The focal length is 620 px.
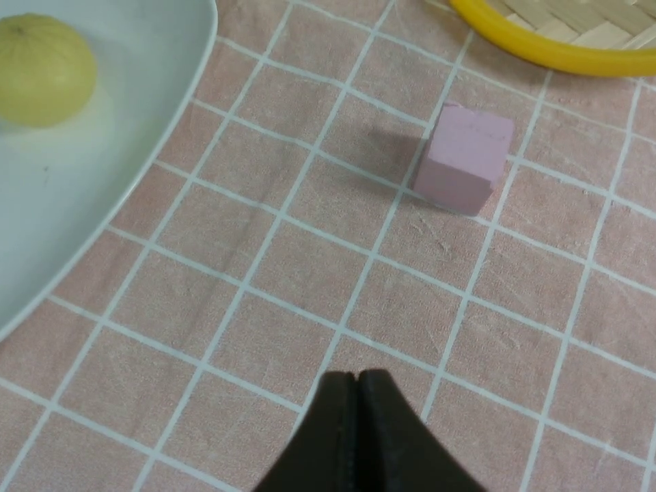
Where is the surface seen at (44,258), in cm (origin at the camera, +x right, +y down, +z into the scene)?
(-12.7, 0.6, 27.8)

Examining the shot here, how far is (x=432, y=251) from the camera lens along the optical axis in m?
0.297

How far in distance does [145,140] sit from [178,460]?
147 millimetres

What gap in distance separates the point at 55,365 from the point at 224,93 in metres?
0.157

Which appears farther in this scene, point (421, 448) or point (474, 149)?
point (474, 149)

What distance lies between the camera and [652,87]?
346 mm

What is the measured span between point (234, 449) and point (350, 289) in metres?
0.087

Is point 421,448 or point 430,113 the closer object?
point 421,448

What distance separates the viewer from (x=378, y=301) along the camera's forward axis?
0.286 m

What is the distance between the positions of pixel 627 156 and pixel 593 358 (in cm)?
11.3

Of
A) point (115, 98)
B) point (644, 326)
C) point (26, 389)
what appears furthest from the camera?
point (115, 98)

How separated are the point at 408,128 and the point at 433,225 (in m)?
0.056

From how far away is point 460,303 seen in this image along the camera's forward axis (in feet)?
0.945

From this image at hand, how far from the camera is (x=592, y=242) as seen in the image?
0.305 m

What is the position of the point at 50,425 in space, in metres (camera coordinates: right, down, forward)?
(-0.114, 0.074, 0.256)

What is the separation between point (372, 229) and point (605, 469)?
14.6 centimetres

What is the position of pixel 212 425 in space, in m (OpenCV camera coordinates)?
(-0.049, 0.075, 0.260)

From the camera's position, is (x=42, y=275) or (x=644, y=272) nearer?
(x=42, y=275)

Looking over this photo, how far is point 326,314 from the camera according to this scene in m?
0.282

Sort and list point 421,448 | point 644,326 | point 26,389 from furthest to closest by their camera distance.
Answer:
point 644,326, point 26,389, point 421,448

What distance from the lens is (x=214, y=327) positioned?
276 millimetres

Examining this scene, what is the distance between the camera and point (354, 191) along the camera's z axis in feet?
1.009

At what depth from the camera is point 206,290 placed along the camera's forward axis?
0.927 feet
